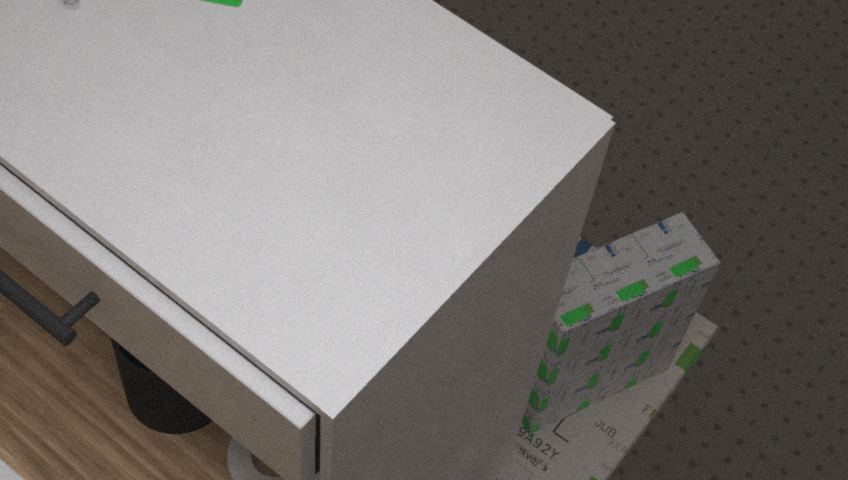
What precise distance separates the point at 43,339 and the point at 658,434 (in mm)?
1217

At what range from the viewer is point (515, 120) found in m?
0.81

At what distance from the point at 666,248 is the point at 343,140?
0.45 metres

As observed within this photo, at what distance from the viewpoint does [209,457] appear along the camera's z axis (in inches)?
35.04

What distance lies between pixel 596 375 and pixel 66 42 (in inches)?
24.28

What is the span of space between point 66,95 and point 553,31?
1677 millimetres

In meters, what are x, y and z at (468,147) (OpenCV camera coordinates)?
(0.027, -0.057, 0.797)

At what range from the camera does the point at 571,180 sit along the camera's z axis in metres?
0.81

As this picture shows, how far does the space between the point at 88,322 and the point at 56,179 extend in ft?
0.67

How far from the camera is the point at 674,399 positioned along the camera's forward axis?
6.515 feet

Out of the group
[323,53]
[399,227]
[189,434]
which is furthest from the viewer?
[189,434]

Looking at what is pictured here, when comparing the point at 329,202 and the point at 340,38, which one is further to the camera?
the point at 340,38

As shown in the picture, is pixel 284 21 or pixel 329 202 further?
pixel 284 21

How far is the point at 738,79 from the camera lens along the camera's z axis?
92.60 inches

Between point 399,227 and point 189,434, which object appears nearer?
point 399,227

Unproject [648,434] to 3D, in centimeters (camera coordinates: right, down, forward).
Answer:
(33.7, 29.2, 195.0)

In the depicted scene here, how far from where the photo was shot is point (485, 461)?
1.15 m

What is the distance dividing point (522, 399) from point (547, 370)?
2.25 inches

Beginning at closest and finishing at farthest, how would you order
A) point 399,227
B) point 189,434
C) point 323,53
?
point 399,227
point 323,53
point 189,434

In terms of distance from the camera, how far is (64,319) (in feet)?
2.53

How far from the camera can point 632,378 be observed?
1.29 metres

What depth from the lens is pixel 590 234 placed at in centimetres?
214.2

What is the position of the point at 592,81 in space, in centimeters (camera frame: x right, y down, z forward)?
(30.1, -28.3, 232.4)
